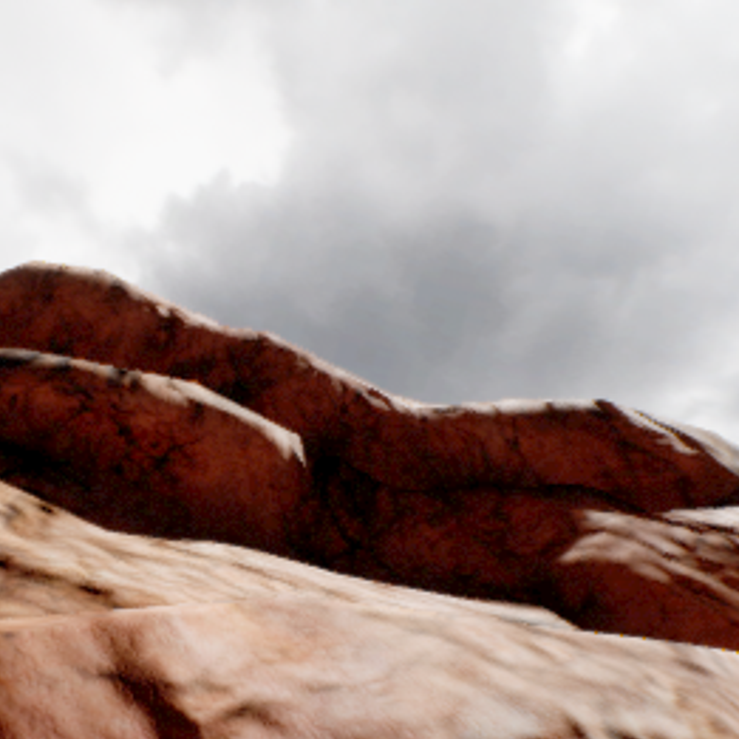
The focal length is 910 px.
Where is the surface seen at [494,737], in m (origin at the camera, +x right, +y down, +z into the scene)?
(0.65, 1.96, 4.67)

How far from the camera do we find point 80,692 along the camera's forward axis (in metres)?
3.97

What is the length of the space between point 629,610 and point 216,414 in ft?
24.4

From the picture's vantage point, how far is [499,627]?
605 cm

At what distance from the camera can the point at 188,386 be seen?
16.6 meters

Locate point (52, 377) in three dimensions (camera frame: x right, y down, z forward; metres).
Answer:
(-5.30, 0.18, 14.66)

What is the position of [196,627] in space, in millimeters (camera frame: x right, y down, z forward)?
(-985, 1479, 4919)

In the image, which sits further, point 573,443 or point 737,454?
point 737,454

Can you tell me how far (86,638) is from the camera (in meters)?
4.37

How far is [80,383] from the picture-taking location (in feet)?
48.1

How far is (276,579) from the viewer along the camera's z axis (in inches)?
457

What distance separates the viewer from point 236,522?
15.1 metres

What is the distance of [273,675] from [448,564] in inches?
447

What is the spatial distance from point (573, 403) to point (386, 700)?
16.3 m

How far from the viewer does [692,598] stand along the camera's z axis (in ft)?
48.2

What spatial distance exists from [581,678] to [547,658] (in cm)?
25

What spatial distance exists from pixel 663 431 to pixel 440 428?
4912mm

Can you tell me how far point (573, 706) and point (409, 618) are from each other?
115 centimetres

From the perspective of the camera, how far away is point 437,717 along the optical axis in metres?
4.71
